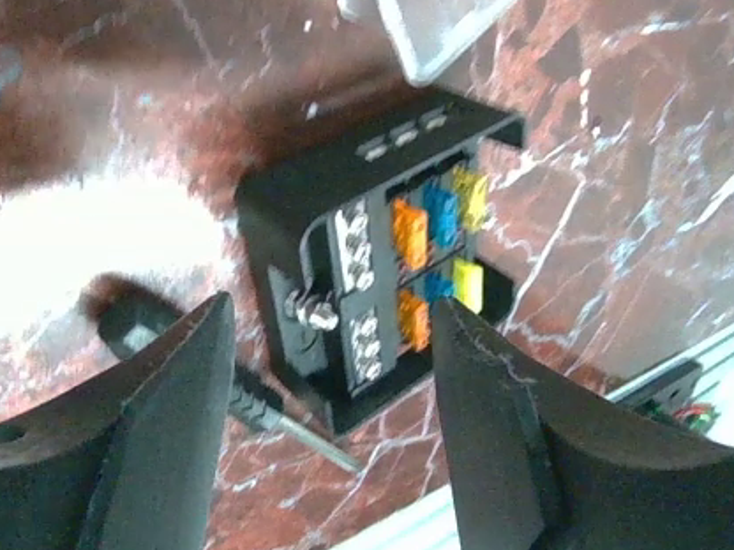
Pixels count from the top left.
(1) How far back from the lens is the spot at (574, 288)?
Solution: 36.4 centimetres or so.
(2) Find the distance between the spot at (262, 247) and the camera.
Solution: 19.1 centimetres or so.
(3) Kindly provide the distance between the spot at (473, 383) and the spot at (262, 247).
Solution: Estimated: 10.0 centimetres.
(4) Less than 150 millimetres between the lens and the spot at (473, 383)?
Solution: yep
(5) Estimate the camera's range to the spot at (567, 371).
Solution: Roughly 40.7 centimetres from the viewpoint.
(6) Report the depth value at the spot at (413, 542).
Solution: 37.0 centimetres from the camera.
